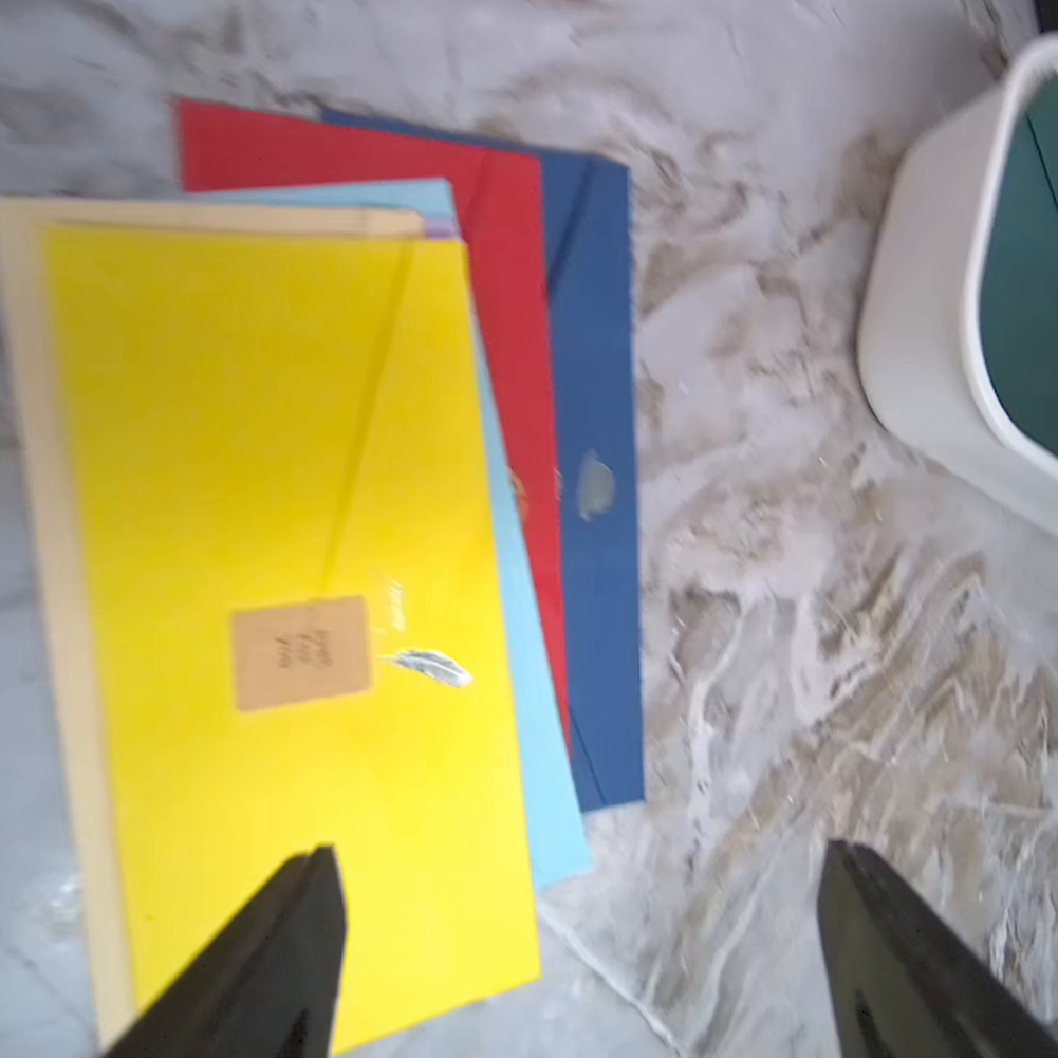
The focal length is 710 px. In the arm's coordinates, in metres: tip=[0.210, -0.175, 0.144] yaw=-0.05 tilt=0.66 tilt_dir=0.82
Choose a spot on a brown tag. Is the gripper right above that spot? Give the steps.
Brown tag: pixel (295, 648)
Spot straight below the gripper: (385, 667)
Error right in the image ≈ -0.025 m
Error up in the image ≈ 0.007 m
Image right, in the arm's axes = (cos(yaw), sin(yaw)) = (cos(-0.05), sin(-0.05)) = (0.999, -0.050)
Image up, in the arm's axes = (-sin(yaw), cos(yaw)) = (0.050, 0.999)
Move = error right · image right + error up · image up = -0.025 · (0.999, -0.050) + 0.007 · (0.050, 0.999) = (-0.025, 0.008) m
Goal = tip + move = (0.210, -0.175) + (-0.025, 0.008) = (0.185, -0.167) m
Distance to move = √((-0.025)² + 0.008²) = 0.026 m
Lined up (within 0.02 m)? 0.026 ≥ 0.02, so no
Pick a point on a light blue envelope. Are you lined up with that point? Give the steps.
Light blue envelope: pixel (556, 837)
Spot straight below the gripper: (385, 667)
Error right in the image ≈ 0.058 m
Error up in the image ≈ -0.061 m
Image right, in the arm's axes = (cos(yaw), sin(yaw)) = (cos(-0.05), sin(-0.05)) = (0.999, -0.050)
Image up, in the arm's axes = (-sin(yaw), cos(yaw)) = (0.050, 0.999)
Move = error right · image right + error up · image up = 0.058 · (0.999, -0.050) + (-0.061) · (0.050, 0.999) = (0.055, -0.064) m
Goal = tip + move = (0.210, -0.175) + (0.055, -0.064) = (0.265, -0.239) m
Distance to move = √(0.055² + (-0.064)²) = 0.084 m
Lined up (within 0.02 m)? 0.084 ≥ 0.02, so no
